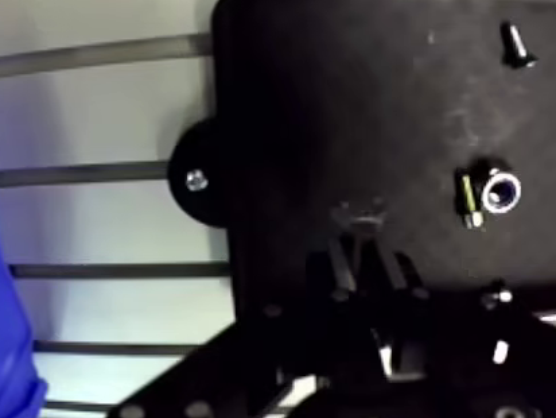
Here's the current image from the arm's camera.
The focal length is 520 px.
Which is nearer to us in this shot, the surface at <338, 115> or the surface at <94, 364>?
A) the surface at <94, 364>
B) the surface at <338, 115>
B) the surface at <338, 115>
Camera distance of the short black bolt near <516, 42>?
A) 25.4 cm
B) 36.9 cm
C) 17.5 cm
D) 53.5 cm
C) 17.5 cm
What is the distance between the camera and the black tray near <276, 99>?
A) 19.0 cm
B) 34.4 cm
A) 19.0 cm
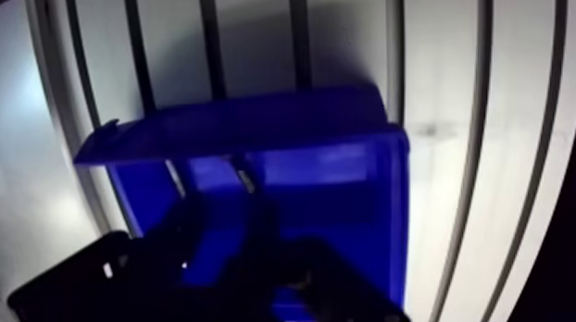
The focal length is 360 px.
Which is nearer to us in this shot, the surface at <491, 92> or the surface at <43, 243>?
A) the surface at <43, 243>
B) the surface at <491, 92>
B) the surface at <491, 92>
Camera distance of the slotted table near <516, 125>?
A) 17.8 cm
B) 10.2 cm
A) 17.8 cm
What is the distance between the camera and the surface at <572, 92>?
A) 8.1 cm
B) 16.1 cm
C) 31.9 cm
B) 16.1 cm
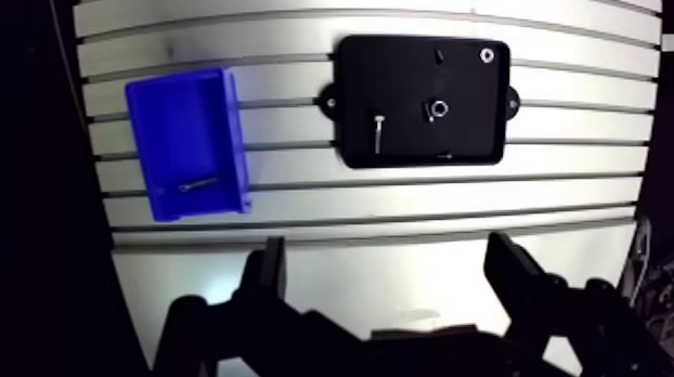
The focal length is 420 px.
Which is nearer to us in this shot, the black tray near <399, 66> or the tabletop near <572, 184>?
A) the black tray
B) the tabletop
A) the black tray
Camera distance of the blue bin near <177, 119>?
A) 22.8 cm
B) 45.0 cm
B) 45.0 cm
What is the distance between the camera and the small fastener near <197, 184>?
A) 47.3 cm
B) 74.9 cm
A) 47.3 cm
